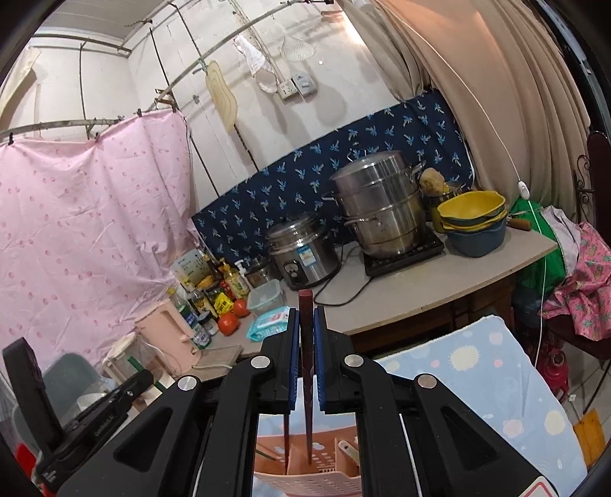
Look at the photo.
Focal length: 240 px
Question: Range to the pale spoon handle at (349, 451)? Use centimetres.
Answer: 23.2

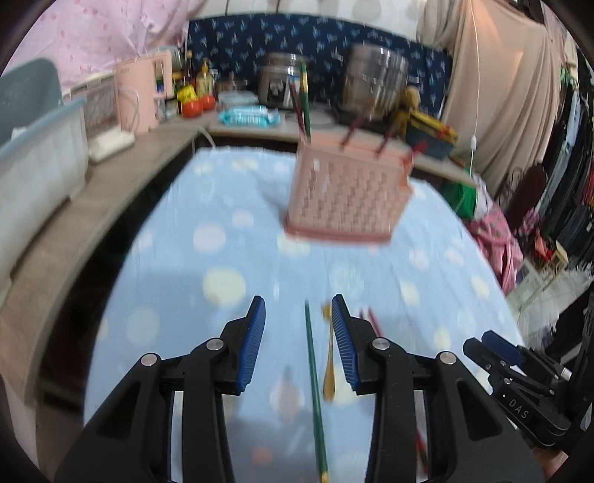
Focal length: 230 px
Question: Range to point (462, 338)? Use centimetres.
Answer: 25.2

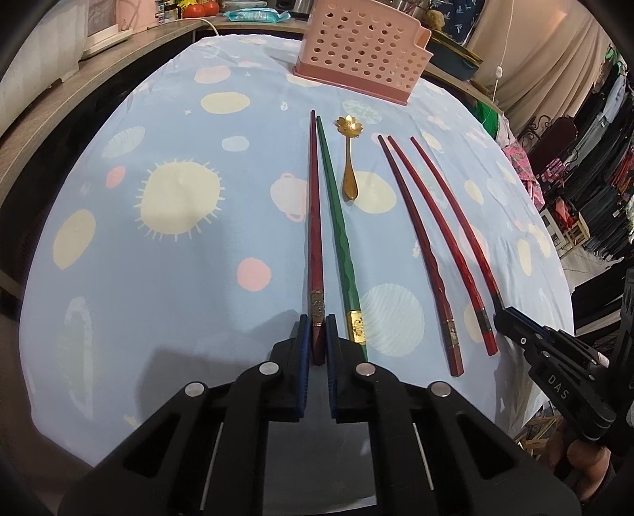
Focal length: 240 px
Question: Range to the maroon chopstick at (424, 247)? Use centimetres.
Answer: 17.4

